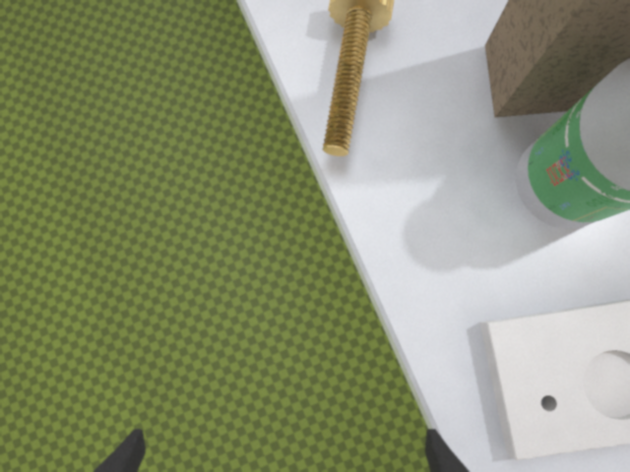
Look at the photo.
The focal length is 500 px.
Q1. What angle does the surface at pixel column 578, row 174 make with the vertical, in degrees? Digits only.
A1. 0

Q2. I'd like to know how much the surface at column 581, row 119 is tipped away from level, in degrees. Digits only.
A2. 89

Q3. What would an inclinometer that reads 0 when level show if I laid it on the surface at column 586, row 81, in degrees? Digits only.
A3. 90

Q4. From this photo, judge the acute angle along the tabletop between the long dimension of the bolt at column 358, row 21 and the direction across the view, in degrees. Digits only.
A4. 80

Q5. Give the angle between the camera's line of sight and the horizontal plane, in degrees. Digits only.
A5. 80

